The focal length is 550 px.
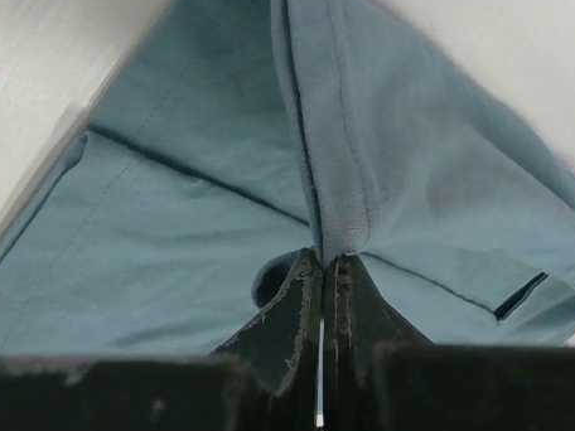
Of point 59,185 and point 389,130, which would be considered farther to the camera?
point 389,130

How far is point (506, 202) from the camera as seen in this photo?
268mm

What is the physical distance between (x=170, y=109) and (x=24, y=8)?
55 millimetres

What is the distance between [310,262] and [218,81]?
0.098 meters

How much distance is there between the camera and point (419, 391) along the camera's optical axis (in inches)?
1.25

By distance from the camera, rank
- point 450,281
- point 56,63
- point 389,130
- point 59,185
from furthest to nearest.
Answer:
point 450,281, point 389,130, point 59,185, point 56,63

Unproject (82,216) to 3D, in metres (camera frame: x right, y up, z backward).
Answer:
(-0.075, 0.000, -0.208)

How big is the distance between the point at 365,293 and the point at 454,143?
0.534ft

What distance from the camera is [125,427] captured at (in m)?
0.032

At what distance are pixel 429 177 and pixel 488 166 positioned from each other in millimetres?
48

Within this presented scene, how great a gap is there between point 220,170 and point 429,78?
0.325 ft

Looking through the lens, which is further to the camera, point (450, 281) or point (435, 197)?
point (450, 281)

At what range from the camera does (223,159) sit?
0.222 meters

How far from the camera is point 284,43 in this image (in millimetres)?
172

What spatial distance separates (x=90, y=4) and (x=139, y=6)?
0.046ft

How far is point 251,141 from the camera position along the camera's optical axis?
0.223 metres

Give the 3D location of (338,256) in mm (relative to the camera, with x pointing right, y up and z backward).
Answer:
(12, -10, -129)

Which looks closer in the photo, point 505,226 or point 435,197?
point 435,197

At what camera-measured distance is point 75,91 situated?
7.04 inches

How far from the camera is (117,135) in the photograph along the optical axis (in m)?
0.194

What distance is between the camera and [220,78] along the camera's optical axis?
0.646 feet

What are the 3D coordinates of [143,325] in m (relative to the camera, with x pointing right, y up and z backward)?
(-0.067, -0.051, -0.265)

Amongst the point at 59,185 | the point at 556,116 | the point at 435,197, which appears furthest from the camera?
the point at 556,116
